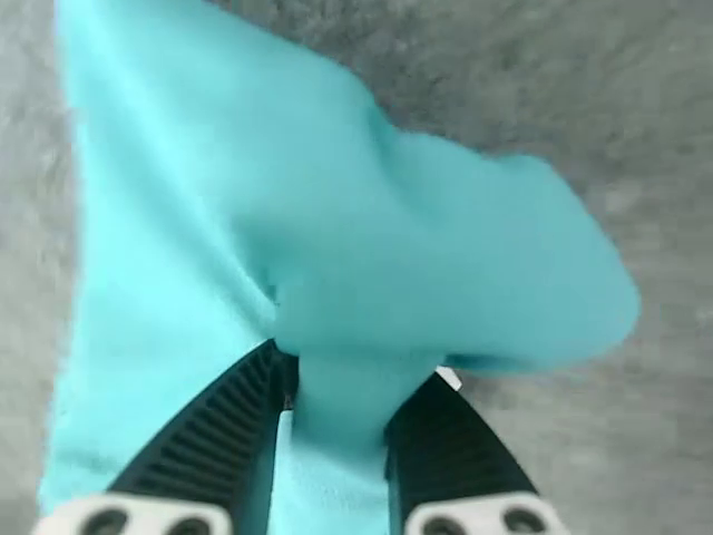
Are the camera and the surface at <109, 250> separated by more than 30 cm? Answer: Nope.
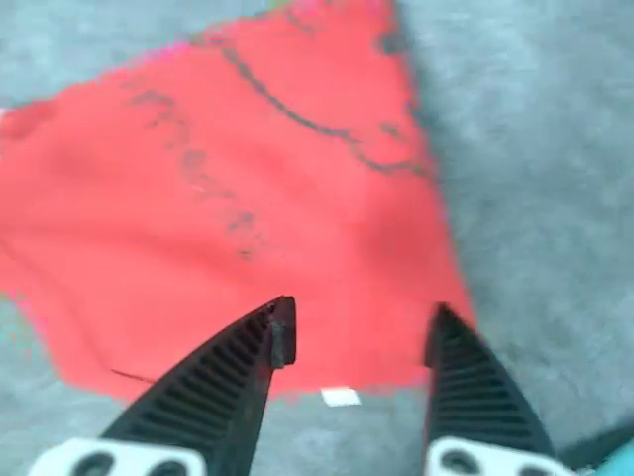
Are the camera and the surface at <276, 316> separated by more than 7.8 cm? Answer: Yep.
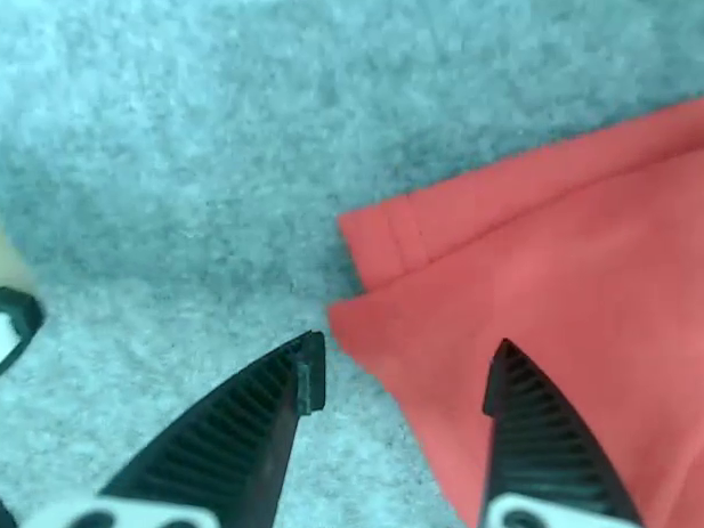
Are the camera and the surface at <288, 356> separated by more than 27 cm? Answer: Nope.
